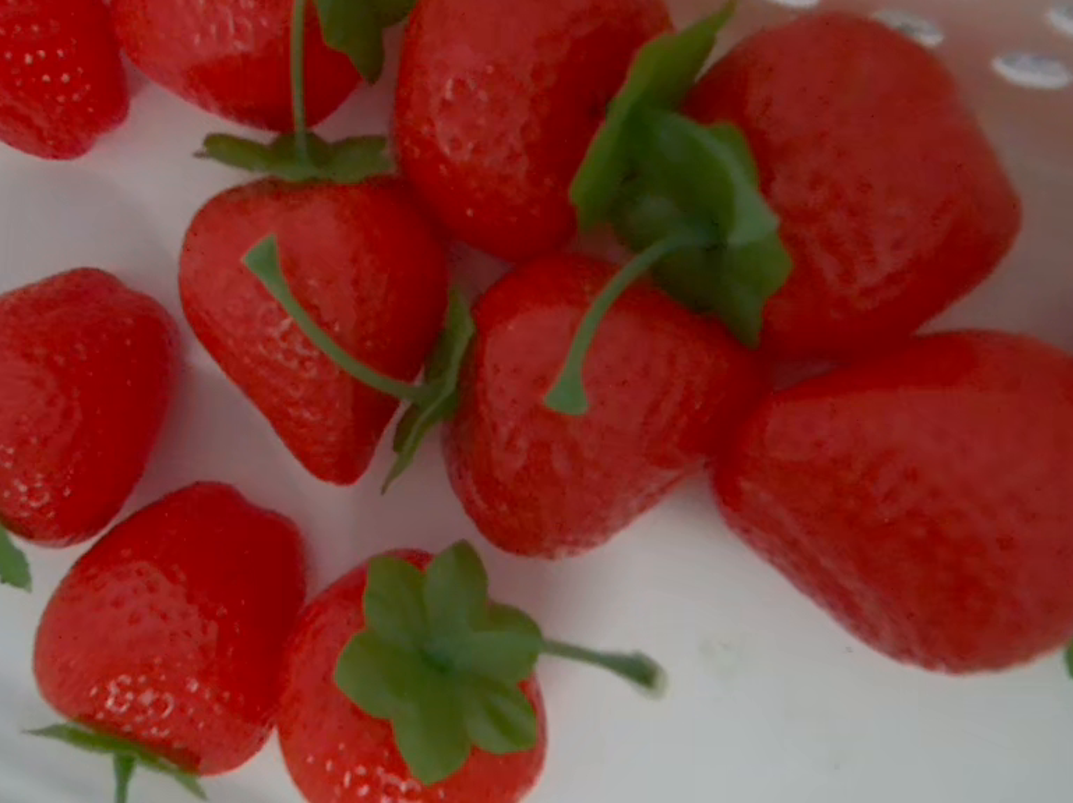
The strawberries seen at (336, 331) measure 3.5 cm across.
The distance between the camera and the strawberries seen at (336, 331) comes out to 12.7 cm.
